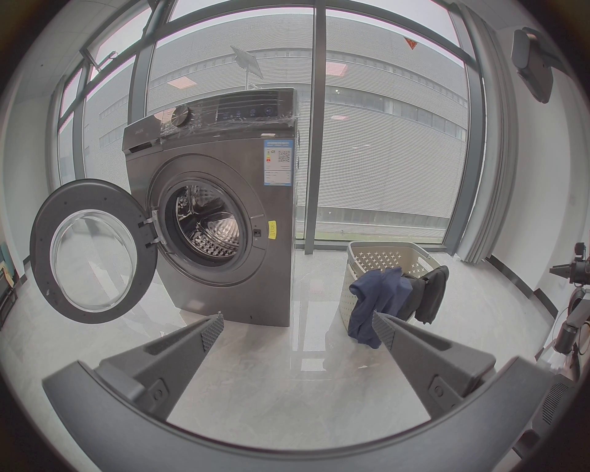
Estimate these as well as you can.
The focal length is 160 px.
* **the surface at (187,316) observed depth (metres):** 0.651
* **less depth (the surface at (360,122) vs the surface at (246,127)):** surface at (246,127)
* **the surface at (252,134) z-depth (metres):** 0.330
